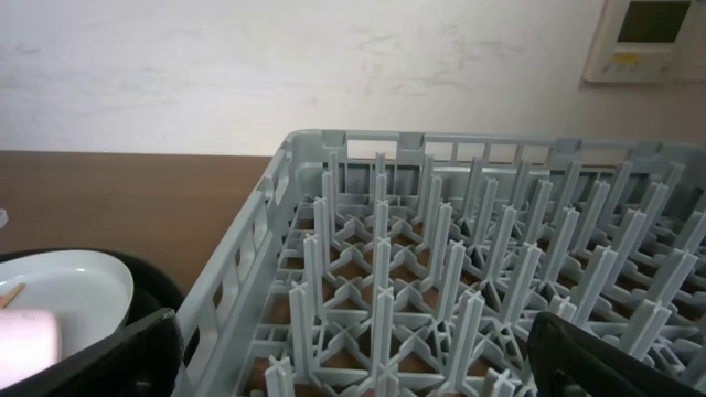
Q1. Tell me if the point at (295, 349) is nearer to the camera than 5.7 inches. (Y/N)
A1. N

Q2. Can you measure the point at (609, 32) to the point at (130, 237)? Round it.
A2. 28 inches

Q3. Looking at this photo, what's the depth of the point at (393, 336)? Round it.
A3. 11 inches

